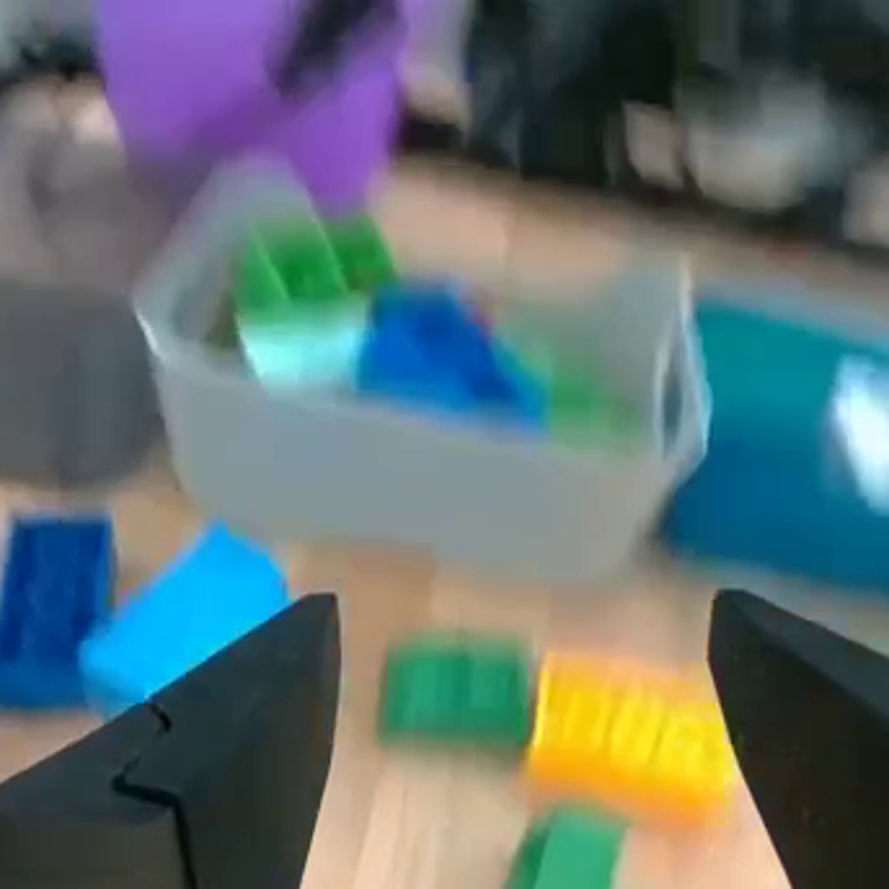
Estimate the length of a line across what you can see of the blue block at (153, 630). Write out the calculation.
Real span ≈ 6.7 cm
Endpoints: (82, 678), (267, 554)
Apparent span = √((267 − 82)² + (678 − 554)²) = 223 px
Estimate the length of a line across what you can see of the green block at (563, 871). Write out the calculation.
Real span ≈ 2.8 cm
Endpoints: (514, 863), (613, 879)
Apparent span = √((613 − 514)² + (879 − 863)²) = 100 px
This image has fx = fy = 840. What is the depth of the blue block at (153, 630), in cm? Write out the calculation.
Depth = focal length × real span ÷ apparent span = 840 × 6.7 ÷ 223 = 25.2 cm
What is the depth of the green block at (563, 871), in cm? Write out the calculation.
Depth = focal length × real span ÷ apparent span = 840 × 2.8 ÷ 100 = 23.5 cm
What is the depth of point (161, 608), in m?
0.257
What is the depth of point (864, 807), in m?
0.073
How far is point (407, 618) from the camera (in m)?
0.307
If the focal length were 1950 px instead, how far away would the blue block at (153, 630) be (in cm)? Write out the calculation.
Depth = focal length × real span ÷ apparent span = 1950 × 6.7 ÷ 223 = 58.6 cm
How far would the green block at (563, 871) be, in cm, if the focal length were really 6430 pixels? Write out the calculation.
Depth = focal length × real span ÷ apparent span = 6430 × 2.8 ÷ 100 = 180.0 cm
